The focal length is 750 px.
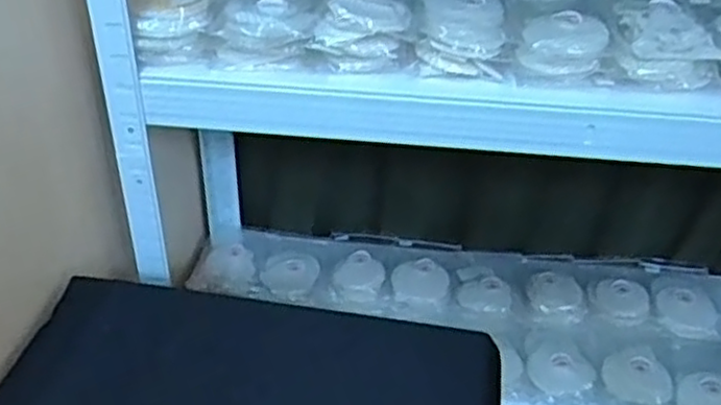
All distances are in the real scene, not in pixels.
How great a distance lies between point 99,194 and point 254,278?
31.7cm

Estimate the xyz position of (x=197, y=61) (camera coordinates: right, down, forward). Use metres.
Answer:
(-0.152, -0.132, 0.699)

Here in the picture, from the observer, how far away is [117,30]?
0.657 meters

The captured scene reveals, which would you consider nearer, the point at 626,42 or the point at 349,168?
the point at 626,42

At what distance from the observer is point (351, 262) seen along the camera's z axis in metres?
1.076

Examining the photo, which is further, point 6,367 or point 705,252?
point 705,252

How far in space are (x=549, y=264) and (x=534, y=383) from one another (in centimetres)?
23.2

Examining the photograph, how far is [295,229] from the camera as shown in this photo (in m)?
1.166

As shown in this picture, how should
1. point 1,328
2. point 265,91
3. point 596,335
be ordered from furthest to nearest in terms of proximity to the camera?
point 596,335 > point 265,91 > point 1,328

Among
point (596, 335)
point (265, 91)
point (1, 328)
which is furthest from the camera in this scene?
point (596, 335)

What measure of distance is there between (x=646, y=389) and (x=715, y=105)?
38.7 cm

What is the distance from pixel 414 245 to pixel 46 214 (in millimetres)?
569

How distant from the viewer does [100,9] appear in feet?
2.132

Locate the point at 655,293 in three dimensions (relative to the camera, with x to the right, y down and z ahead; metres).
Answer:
(0.413, 0.128, 1.044)

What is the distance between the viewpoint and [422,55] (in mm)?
688

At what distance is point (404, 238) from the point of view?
1.140 m

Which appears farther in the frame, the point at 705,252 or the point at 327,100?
the point at 705,252

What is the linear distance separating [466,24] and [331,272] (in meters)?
0.492

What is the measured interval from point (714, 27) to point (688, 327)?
47.2 centimetres

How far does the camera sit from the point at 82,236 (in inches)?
29.80

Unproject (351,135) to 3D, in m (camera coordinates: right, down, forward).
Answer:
(-0.009, -0.067, 0.742)

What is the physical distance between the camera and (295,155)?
1.091 m

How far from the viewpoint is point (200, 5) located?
69.3cm
